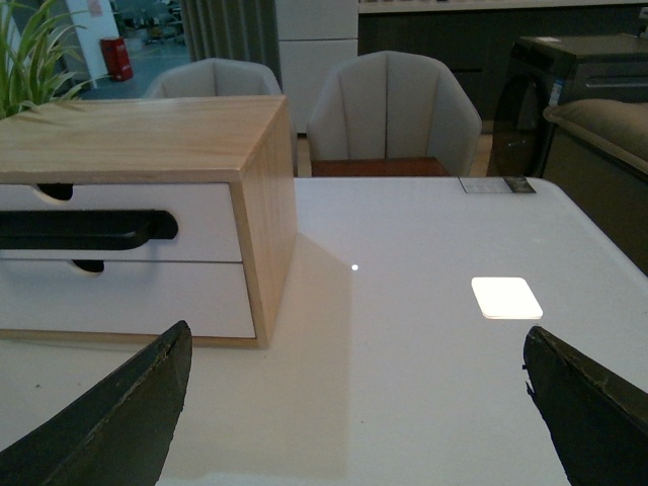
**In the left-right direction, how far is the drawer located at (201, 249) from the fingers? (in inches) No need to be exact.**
Left 5 inches.

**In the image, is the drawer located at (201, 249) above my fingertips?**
Yes.

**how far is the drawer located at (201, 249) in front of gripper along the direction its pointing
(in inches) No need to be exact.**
Approximately 10 inches.

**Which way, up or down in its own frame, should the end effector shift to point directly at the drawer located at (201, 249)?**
Down.

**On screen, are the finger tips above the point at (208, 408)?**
Yes.

